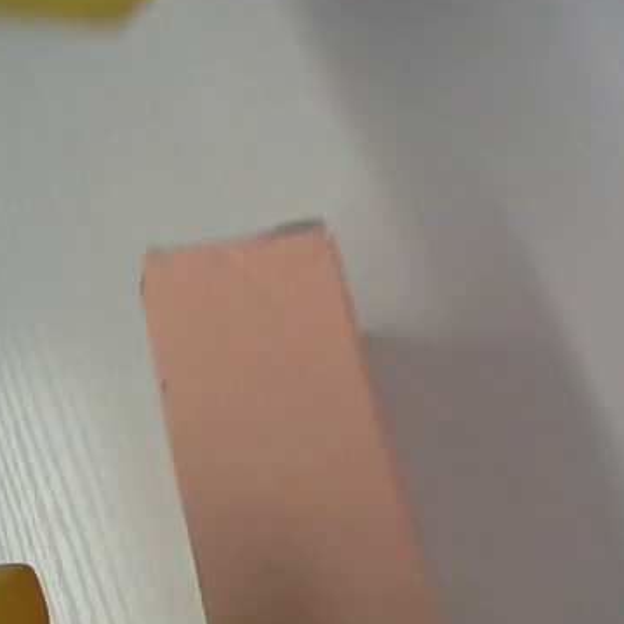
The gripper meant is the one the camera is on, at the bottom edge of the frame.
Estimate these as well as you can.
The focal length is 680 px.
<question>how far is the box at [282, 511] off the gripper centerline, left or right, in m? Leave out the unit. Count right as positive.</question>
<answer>-0.017</answer>
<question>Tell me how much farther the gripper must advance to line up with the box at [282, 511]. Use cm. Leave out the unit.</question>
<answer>2.8</answer>
